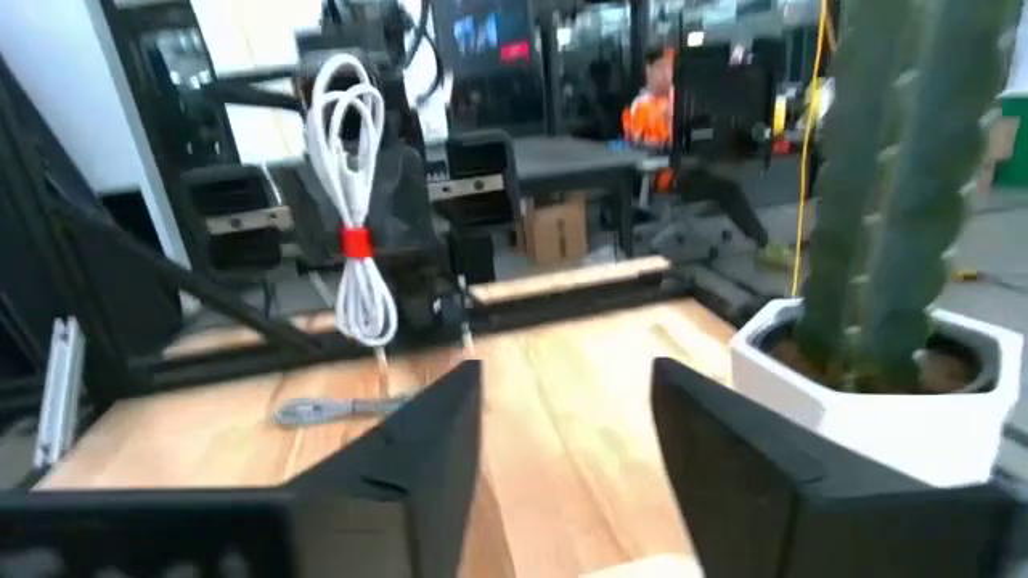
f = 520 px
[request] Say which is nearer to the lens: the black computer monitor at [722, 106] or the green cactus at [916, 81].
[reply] the green cactus
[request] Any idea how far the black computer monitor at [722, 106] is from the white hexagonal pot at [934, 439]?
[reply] 230.3 centimetres
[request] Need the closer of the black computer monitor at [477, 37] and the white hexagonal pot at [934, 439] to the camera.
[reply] the white hexagonal pot
